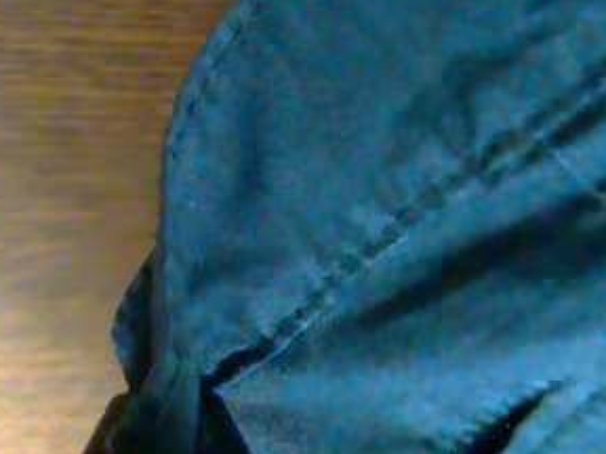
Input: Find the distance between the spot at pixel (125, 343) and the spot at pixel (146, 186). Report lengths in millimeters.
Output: About 32 mm apart.
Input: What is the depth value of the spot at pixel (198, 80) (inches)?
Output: 4.0 in or so.
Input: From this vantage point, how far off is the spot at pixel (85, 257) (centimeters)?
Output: The spot at pixel (85, 257) sits about 11.3 cm away.
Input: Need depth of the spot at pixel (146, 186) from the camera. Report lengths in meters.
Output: The depth is 0.111 m.
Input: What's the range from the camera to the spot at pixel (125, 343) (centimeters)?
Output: The spot at pixel (125, 343) sits about 12.4 cm away.
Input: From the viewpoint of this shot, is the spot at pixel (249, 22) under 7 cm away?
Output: Nope.
